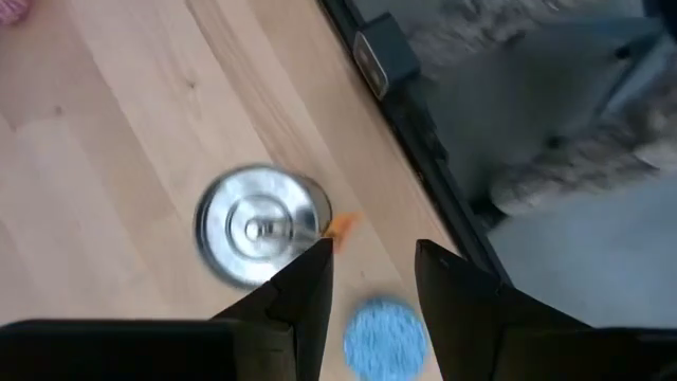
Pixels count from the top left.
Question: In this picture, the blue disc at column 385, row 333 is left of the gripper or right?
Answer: right

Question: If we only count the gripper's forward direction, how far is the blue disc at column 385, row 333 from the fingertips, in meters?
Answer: About 0.101 m, forward only.

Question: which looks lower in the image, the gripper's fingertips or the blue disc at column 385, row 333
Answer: The blue disc at column 385, row 333 is lower in the image.

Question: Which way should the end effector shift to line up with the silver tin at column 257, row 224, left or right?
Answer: Going by the photo, left.

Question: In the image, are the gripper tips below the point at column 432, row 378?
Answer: No.

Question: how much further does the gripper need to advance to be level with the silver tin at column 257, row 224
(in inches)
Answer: Around 3.6 in to go.

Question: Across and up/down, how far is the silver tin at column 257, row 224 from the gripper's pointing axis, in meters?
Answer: Move the gripper 0.061 m left and 0.032 m down.

